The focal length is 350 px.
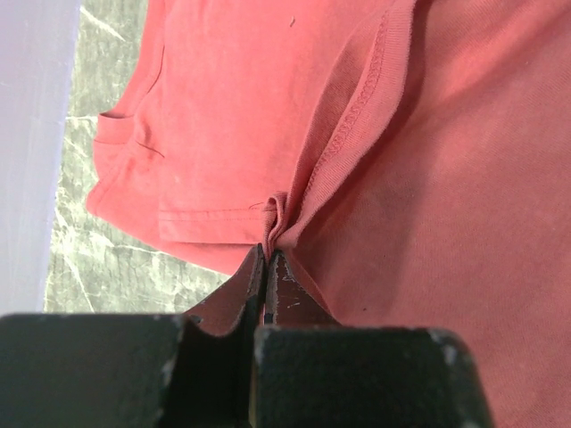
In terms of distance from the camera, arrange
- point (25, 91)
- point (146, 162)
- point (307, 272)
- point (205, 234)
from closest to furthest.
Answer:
point (307, 272)
point (205, 234)
point (146, 162)
point (25, 91)

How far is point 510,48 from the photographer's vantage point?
0.445 feet

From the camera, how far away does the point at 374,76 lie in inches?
5.66

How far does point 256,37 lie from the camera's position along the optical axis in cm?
20.1

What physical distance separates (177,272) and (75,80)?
0.644ft

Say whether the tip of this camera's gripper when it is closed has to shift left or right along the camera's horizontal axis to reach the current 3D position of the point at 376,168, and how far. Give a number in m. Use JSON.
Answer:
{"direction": "right", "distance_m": 0.049}

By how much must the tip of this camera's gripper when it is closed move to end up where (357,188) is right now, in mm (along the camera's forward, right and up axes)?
(15, 40, 31)

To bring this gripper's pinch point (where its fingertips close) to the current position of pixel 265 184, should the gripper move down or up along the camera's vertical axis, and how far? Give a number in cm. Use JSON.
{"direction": "up", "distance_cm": 3.6}

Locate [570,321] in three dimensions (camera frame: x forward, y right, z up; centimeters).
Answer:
(13.5, 11.2, -4.1)

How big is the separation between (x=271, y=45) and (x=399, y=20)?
0.08m

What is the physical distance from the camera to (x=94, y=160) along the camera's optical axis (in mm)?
274

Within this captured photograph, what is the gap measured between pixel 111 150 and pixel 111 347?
263mm

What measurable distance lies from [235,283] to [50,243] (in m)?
0.31

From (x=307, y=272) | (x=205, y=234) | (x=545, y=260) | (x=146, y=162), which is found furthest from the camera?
(x=146, y=162)

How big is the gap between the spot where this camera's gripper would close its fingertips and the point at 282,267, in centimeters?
2.9

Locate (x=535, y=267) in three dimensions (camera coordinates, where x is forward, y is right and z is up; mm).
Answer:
(139, 101, -20)

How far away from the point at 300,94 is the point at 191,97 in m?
0.08

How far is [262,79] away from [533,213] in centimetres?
15.0

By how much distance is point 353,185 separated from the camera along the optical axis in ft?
0.54

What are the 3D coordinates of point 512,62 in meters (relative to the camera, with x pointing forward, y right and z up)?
(0.136, 0.090, 0.060)

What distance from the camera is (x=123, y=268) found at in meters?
0.28

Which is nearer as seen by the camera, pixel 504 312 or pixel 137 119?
pixel 504 312

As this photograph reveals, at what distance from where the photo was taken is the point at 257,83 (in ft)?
0.67

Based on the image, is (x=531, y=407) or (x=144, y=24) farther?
(x=144, y=24)

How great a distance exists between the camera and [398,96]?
0.471 ft

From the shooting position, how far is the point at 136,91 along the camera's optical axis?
257mm

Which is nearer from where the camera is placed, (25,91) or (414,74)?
(414,74)
